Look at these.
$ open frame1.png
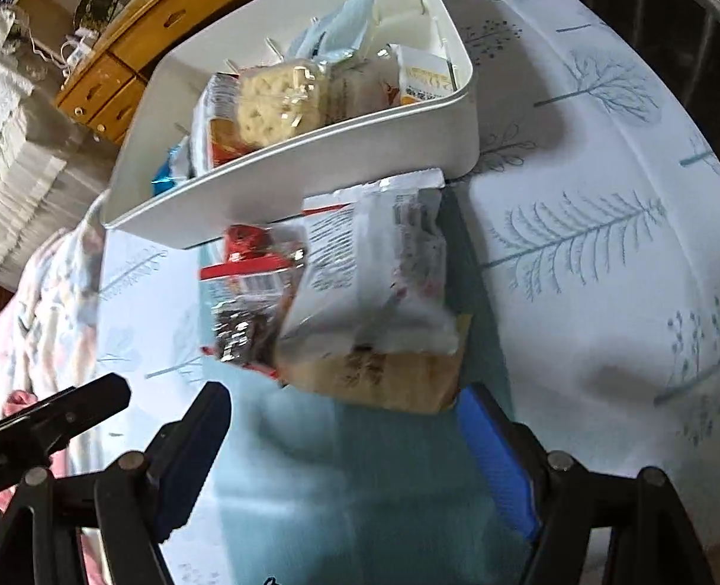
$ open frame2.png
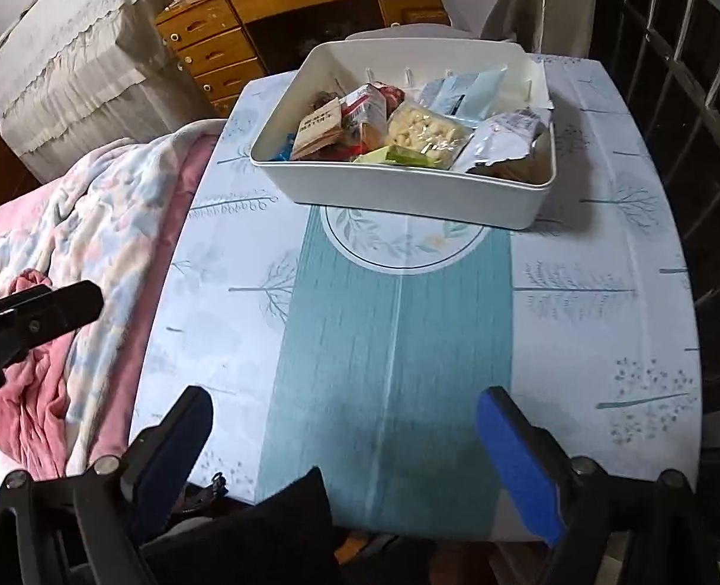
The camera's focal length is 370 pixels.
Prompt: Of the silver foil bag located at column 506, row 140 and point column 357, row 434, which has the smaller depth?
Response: silver foil bag located at column 506, row 140

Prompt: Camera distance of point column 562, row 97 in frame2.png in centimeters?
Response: 40.2

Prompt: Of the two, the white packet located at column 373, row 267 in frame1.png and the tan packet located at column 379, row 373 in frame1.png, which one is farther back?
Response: tan packet

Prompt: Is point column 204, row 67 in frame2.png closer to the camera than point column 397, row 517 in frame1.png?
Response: no

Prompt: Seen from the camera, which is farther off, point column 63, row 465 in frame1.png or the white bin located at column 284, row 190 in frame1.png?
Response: point column 63, row 465 in frame1.png

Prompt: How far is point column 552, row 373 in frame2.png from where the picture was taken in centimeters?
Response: 29.0

